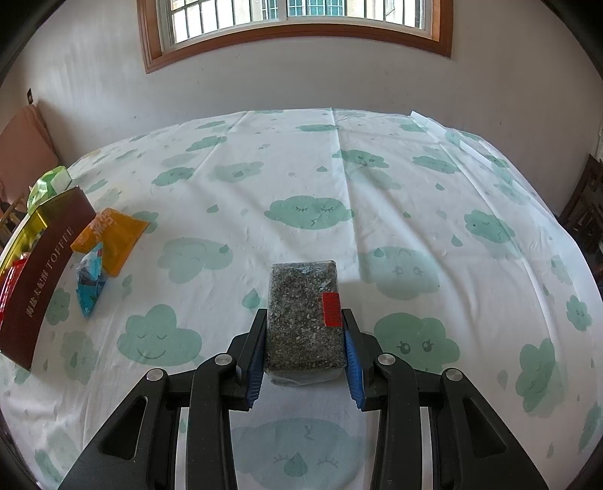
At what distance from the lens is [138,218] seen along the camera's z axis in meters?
0.205

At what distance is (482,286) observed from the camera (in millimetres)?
137

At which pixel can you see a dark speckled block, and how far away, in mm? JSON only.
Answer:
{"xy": [302, 317], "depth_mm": 105}

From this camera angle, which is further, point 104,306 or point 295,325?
point 104,306

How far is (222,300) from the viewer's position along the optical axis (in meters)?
0.141

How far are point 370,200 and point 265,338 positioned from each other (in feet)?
0.508

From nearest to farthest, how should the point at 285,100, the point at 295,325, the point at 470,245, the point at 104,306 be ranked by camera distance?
the point at 295,325, the point at 104,306, the point at 470,245, the point at 285,100

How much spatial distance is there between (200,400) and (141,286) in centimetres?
13.4

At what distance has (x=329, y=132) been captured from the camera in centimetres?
31.3

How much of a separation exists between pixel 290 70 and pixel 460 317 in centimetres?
111.8

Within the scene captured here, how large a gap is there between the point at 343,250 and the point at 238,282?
7.7 centimetres

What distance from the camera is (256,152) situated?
27.7 centimetres

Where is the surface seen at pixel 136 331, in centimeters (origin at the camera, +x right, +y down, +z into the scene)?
(-11.5, 5.3, 12.4)

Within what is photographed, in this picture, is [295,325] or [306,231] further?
[306,231]

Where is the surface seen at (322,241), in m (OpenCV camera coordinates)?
(0.015, -0.010, 0.171)

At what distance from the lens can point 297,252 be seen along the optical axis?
164 millimetres

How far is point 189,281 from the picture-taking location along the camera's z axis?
15.1 cm

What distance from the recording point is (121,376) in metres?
0.102
